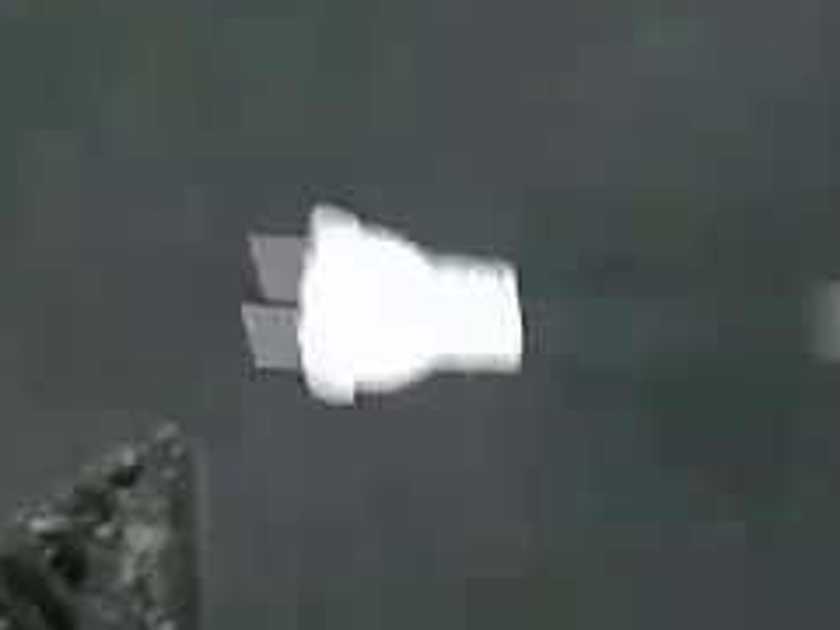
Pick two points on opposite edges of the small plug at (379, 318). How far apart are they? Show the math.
True size ≈ 3.1 cm
Edges: (353, 404), (404, 240)
Apparent size = √((404 - 353)² + (404 - 240)²) = 172 px
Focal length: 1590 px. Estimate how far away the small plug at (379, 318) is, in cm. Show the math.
Depth = focal length × true size / apparent size = 1590 × 3.1 / 172 = 28.7 cm
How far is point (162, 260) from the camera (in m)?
0.268
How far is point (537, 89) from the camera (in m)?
0.280
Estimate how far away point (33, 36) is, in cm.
25.4
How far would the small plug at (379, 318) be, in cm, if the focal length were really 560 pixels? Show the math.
Depth = focal length × true size / apparent size = 560 × 3.1 / 172 = 10.1 cm
